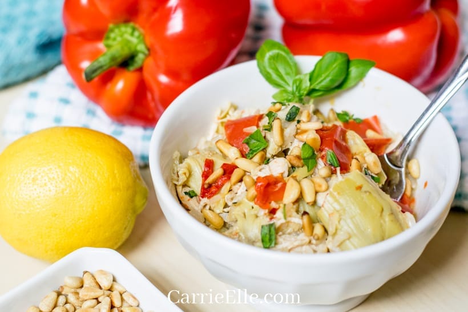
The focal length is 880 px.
### Find the true width of the artichoke heart at <360, 213>. Give it in mm.
31 mm

### Okay, and how long is the pine nut at <277, 132>, in mm?
13 mm

### I want to know how far the fresh basil sprig at <311, 81> is from the camera. Give it in mm.
446 mm

### how long the bowl rim is, in mm?
127 mm

